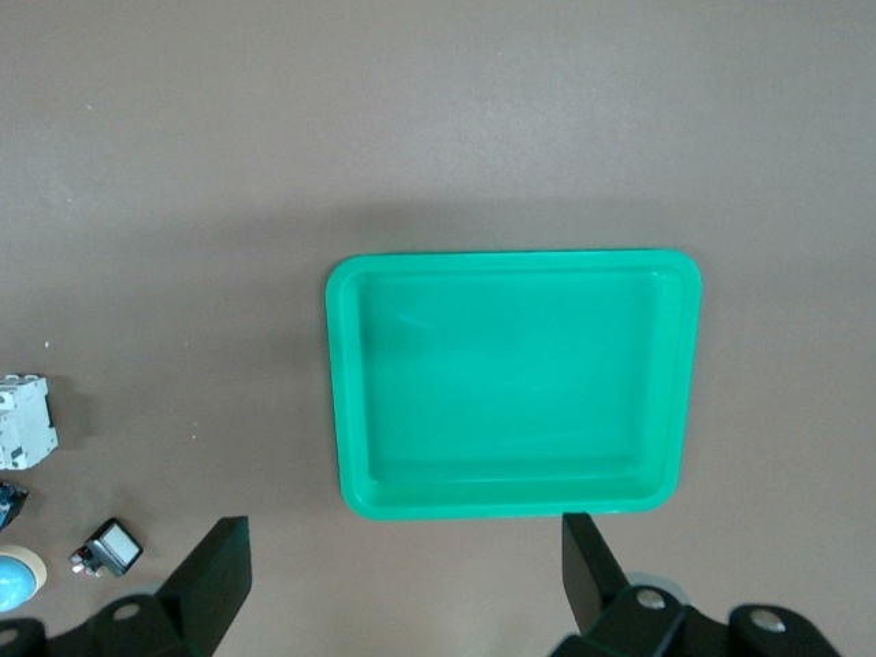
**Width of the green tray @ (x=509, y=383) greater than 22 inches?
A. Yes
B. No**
B.

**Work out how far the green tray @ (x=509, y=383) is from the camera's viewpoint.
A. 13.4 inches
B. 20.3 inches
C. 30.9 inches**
B.

